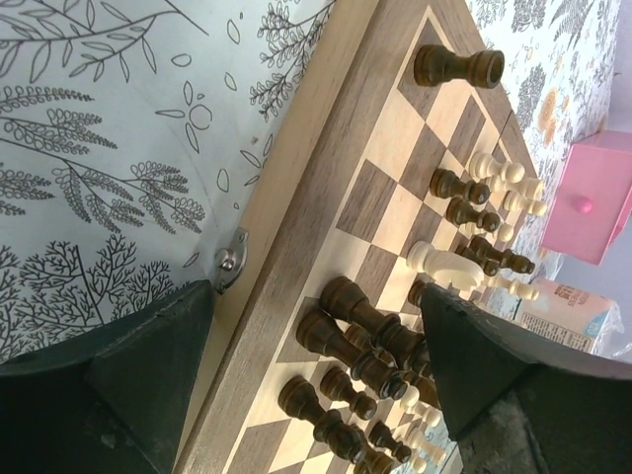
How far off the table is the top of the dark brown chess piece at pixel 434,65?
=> 5.6 centimeters
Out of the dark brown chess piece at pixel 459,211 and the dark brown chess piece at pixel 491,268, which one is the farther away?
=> the dark brown chess piece at pixel 491,268
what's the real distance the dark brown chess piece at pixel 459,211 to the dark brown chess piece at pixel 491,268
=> 6.7 centimeters
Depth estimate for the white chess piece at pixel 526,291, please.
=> 30.3 centimeters
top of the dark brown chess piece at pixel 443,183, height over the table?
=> 5.2 centimeters
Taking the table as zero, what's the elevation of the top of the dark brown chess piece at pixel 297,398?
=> 6.5 centimeters
